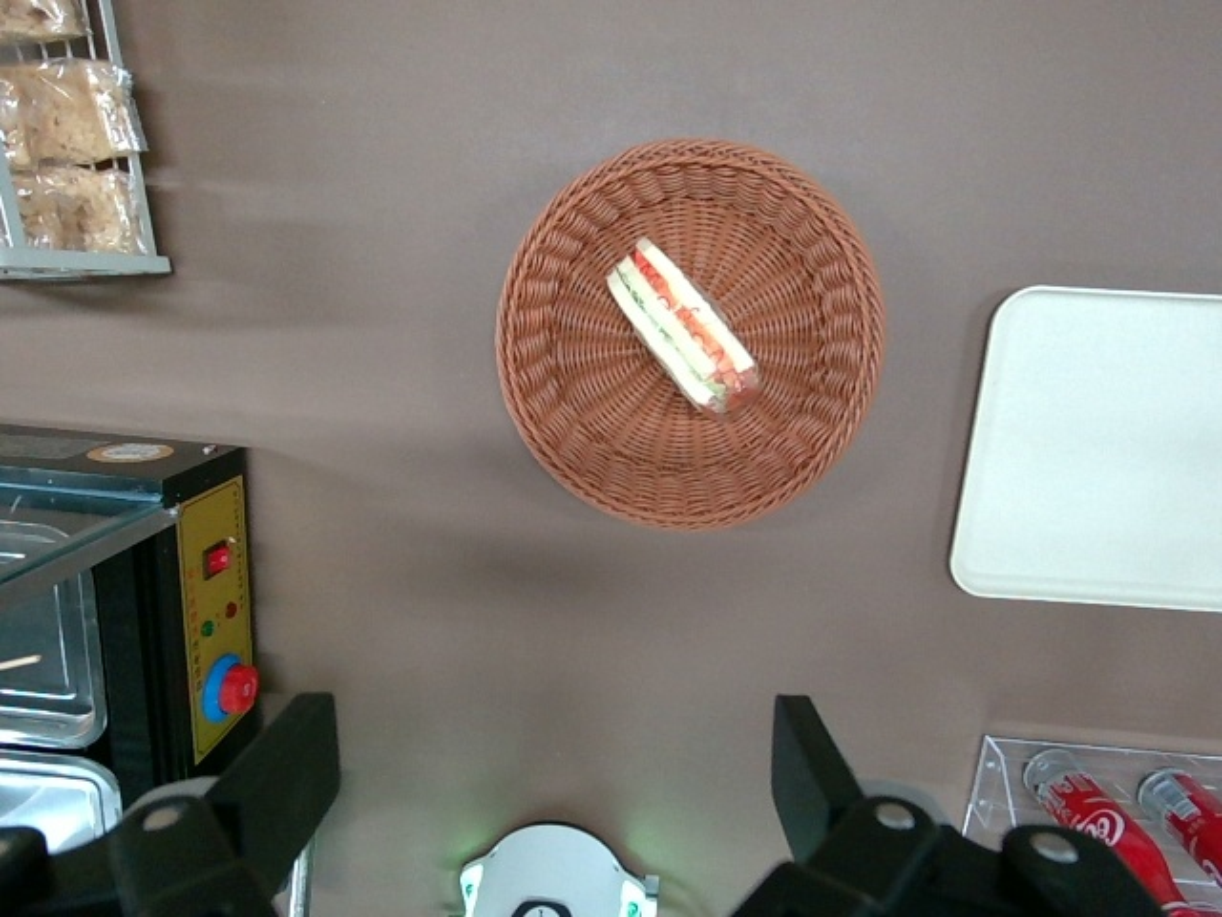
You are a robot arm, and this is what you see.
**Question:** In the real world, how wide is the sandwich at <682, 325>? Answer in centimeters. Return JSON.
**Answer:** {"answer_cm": 5.3}

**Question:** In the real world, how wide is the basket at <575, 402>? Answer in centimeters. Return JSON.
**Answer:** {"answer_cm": 29.1}

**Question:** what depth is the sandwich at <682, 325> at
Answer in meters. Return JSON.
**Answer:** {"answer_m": 0.518}

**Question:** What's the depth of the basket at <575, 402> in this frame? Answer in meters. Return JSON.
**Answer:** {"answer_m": 0.620}

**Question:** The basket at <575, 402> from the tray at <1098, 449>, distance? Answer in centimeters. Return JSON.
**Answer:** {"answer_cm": 43.9}

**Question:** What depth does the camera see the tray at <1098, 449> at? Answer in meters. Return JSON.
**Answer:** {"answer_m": 0.616}

